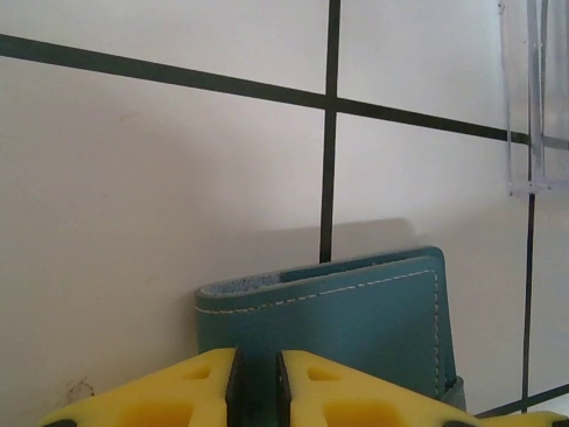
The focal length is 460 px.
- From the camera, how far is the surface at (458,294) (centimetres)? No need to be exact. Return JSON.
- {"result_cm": 16}
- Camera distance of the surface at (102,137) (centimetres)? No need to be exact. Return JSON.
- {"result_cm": 9}
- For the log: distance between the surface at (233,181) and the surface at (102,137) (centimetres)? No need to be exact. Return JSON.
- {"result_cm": 3}
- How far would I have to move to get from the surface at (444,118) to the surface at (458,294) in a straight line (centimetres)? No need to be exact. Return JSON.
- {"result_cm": 6}
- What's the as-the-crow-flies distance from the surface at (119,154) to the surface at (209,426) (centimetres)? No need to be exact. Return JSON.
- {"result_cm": 6}
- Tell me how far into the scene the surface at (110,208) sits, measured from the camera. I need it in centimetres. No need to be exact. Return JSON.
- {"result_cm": 9}
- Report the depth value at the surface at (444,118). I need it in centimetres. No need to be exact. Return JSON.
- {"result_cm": 15}
